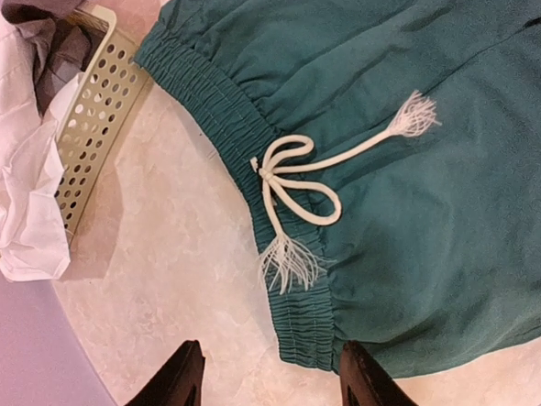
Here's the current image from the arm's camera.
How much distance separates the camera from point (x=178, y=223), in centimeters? 28.5 cm
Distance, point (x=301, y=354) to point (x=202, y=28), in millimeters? 298 mm
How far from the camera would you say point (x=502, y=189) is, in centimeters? 18.3 cm
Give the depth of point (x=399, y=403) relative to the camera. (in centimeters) 5.7 cm
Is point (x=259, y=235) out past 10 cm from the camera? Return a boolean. true
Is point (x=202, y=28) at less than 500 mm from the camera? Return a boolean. true
